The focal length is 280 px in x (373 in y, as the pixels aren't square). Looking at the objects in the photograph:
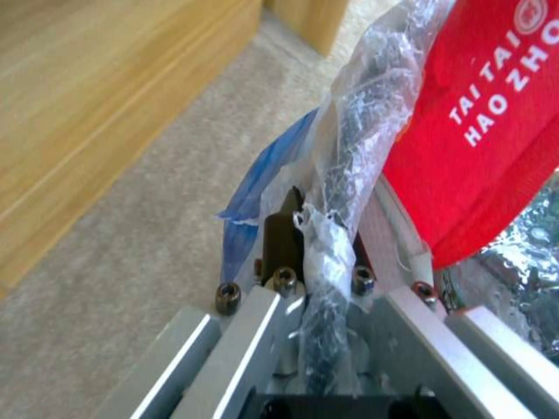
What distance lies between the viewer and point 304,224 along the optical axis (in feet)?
0.38

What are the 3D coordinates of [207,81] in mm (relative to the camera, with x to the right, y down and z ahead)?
(-123, -169, 488)

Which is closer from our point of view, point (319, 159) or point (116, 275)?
point (319, 159)

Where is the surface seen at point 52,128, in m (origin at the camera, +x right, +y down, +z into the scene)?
(-0.238, -0.066, 0.295)

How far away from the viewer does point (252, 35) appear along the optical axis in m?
0.57

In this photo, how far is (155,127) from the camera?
411 millimetres

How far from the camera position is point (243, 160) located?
0.45 meters

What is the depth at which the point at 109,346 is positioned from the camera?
0.31 m

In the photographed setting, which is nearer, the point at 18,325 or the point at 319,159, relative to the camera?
the point at 319,159

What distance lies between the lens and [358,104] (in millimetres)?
125

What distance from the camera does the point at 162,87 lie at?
386 mm

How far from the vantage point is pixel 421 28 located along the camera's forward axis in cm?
13.2

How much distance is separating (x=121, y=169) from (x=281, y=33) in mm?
410

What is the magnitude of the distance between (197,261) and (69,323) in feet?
0.48

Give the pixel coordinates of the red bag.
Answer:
(483, 133)

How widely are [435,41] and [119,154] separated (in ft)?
1.19

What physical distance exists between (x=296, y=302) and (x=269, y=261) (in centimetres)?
1.9

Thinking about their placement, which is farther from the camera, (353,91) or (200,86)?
(200,86)
